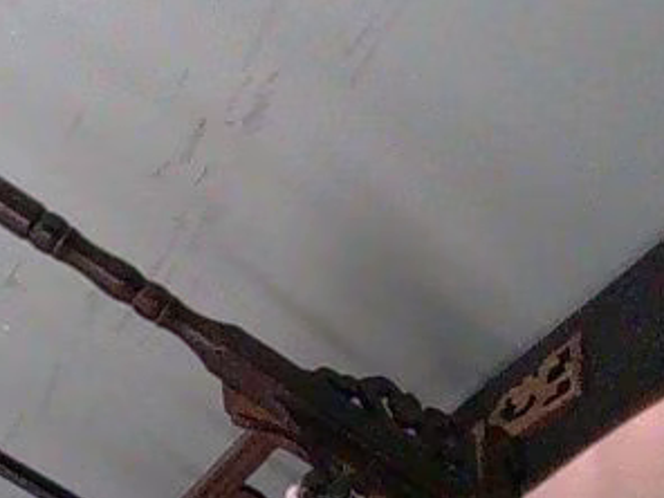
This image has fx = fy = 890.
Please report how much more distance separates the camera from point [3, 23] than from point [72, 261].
8.2 cm.
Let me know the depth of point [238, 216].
Roughly 40.1 cm from the viewpoint.
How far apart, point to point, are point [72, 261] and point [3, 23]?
~13.8 cm
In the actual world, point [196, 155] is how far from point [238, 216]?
About 3.4 cm, straight-line.
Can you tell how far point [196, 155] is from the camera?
Approximately 38.8 cm.
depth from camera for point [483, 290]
Somewhere near 40.2 cm.
